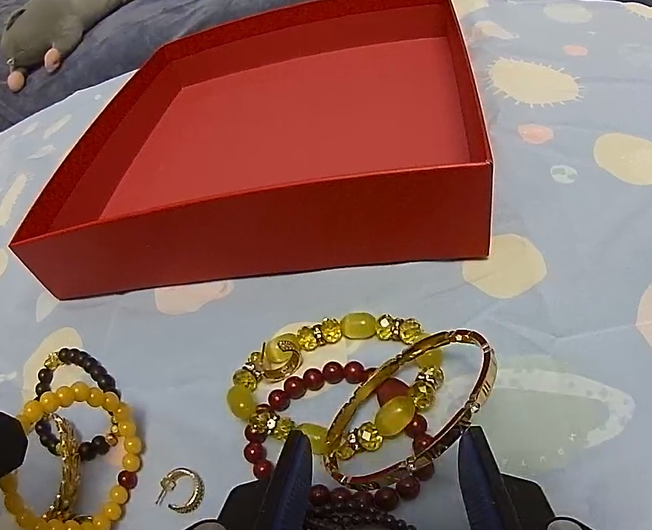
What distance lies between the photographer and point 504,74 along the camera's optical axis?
0.279 metres

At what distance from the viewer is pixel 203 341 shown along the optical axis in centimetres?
20.0

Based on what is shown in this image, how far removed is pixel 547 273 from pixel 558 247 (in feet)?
0.051

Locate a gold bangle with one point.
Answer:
[421, 403]

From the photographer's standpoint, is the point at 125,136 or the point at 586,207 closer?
the point at 586,207

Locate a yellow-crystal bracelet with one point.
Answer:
(352,333)

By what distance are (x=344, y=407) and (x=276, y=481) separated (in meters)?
0.068

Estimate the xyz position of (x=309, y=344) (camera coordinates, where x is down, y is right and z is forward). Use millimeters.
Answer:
(31, -7, 181)

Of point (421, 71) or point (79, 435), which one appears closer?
point (79, 435)

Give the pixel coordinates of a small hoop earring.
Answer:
[183, 490]

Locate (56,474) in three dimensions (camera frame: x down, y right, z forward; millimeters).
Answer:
(90, -128, 176)

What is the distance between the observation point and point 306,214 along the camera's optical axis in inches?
7.09

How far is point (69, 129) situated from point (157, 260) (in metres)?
0.339

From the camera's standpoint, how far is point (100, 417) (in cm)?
18.9

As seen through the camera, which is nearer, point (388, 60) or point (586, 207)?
point (586, 207)

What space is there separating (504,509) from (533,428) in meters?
0.070

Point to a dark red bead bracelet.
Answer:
(316,381)

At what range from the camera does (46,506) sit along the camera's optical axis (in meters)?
0.166

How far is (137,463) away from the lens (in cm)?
16.7

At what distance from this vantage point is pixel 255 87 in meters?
0.350

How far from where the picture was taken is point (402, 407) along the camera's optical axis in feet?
0.496
